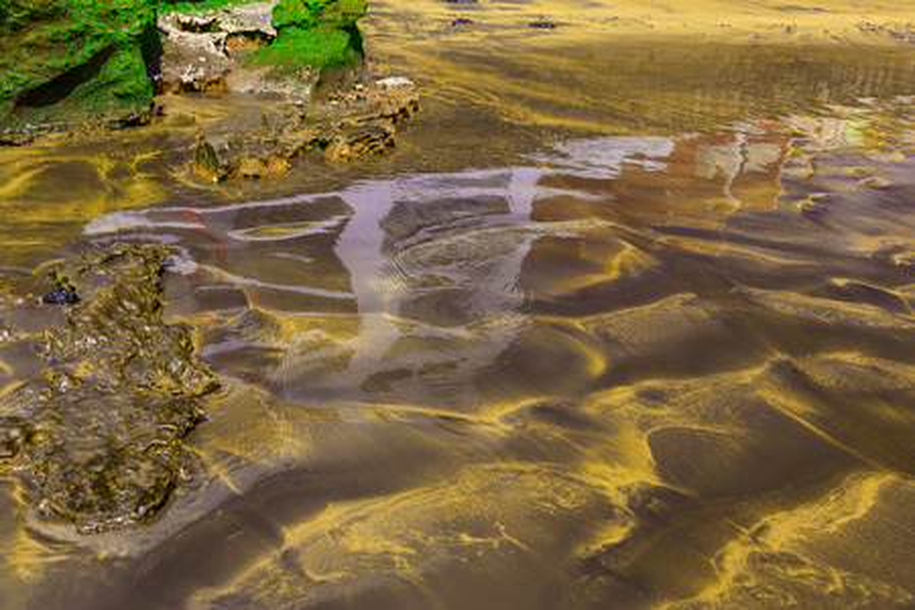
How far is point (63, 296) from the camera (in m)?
2.797
